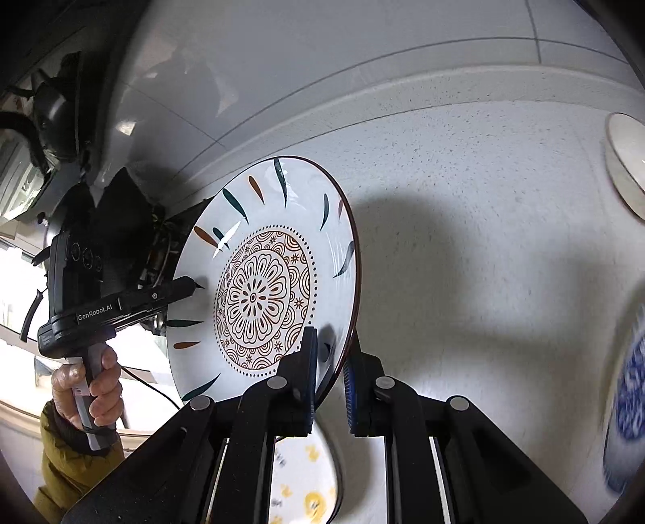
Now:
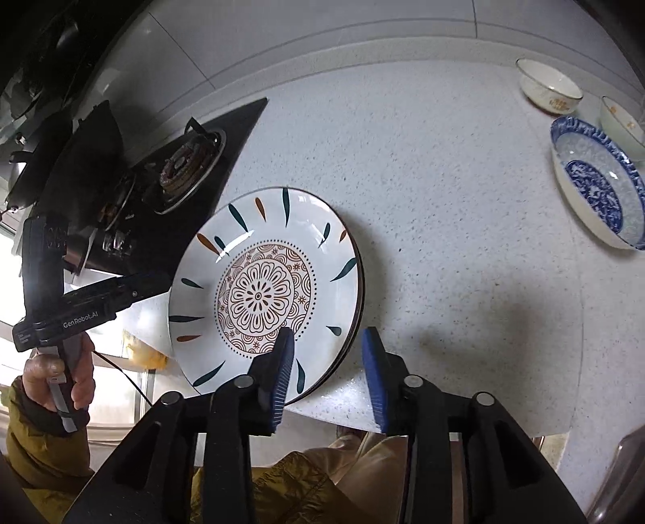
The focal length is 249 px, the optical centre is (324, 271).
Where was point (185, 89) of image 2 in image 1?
[197, 149]
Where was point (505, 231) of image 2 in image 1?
hidden
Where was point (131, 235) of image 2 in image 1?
hidden
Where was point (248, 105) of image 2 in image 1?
hidden
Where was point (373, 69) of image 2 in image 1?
[395, 123]
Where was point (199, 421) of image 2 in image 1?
on the gripper
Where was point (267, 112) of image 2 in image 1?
hidden
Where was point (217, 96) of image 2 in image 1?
[231, 157]
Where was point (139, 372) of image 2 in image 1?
hidden
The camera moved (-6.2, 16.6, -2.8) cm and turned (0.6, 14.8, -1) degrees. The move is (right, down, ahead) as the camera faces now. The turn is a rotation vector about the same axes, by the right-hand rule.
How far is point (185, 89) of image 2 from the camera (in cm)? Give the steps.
Same point in image 1: (197, 149)
Lens distortion: too large to triangulate
Depth ≈ 42.5 cm
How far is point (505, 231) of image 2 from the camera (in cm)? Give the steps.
Same point in image 1: hidden, so can't triangulate
Depth ≈ 17.6 cm
